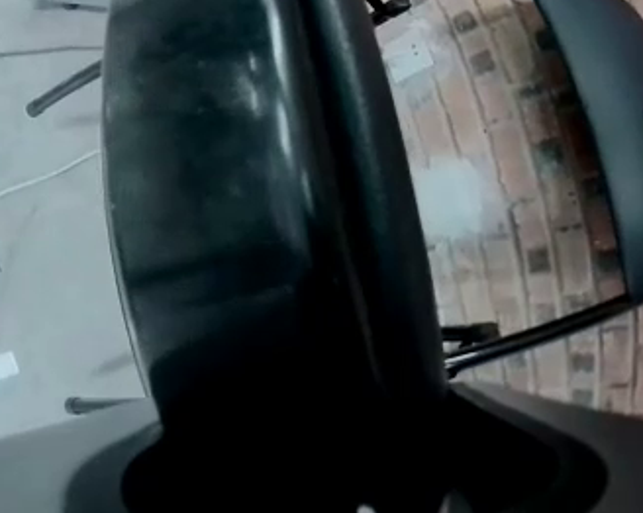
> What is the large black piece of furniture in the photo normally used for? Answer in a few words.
Sitting on
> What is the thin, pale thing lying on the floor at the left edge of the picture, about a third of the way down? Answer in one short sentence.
It is a white cable.
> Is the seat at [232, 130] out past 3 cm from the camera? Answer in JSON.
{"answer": true}
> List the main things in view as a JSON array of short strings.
["black chair", "brick surface", "grey floor", "white cable"]
